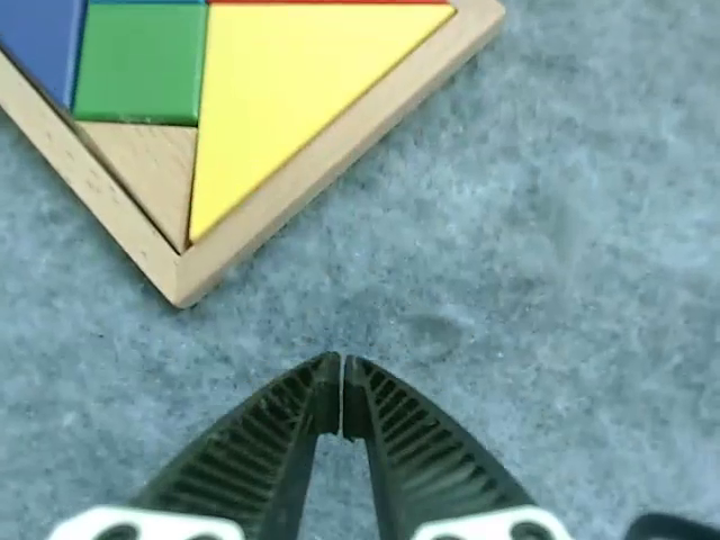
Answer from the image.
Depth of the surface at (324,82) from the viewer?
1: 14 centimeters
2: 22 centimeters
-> 1
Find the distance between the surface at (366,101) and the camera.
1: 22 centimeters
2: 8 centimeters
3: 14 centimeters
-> 3
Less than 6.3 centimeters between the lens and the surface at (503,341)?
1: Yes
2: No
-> 2
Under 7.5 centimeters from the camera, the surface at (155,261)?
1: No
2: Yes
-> 1
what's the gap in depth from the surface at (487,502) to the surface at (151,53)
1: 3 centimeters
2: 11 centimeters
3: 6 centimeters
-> 3
